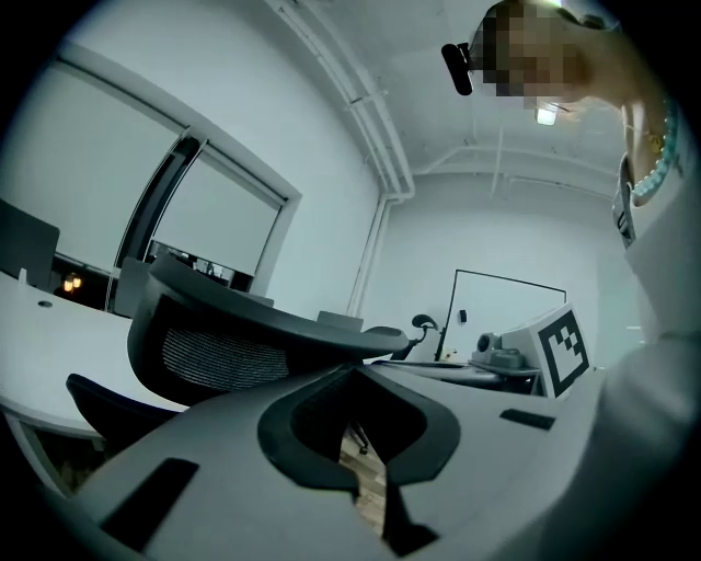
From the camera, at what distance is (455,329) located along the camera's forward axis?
49.66 inches

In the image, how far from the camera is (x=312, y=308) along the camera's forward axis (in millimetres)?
1343

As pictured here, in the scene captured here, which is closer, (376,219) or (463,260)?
(463,260)

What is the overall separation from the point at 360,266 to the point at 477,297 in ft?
4.011

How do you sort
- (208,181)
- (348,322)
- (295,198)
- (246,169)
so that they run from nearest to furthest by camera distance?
(208,181) < (246,169) < (295,198) < (348,322)

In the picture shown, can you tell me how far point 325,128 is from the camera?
1.100 metres

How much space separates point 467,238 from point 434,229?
1.365 feet

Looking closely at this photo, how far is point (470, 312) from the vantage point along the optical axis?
123.8 cm

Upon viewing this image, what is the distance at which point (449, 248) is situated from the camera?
5.837 ft

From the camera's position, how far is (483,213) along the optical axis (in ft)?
5.501

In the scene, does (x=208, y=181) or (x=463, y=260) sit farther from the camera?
(x=463, y=260)

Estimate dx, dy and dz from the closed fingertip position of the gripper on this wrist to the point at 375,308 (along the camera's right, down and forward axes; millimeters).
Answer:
(293, 255, 1854)

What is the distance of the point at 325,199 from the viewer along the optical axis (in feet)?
4.162

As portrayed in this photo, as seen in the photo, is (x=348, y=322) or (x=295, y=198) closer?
(x=295, y=198)

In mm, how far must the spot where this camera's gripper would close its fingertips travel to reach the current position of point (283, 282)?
1057

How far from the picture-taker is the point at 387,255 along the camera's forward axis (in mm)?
2089

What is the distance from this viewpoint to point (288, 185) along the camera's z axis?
986mm

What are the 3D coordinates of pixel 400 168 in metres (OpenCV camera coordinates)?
(0.591, -1.349, 1.685)

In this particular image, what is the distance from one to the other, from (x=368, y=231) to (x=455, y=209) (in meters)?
1.198

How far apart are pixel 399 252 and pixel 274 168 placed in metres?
1.638

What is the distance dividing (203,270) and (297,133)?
1107mm

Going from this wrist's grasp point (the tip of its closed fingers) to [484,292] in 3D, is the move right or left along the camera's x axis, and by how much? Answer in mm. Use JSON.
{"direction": "right", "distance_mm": 1172}

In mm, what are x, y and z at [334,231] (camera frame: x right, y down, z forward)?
(-135, -449, 1422)

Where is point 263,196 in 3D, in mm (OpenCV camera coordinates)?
(-603, -602, 1009)

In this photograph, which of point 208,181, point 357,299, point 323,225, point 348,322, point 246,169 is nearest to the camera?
point 208,181

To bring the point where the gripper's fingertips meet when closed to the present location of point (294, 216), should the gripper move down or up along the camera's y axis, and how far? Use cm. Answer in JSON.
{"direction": "up", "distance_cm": 50.4}

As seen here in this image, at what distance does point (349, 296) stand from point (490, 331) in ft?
4.536
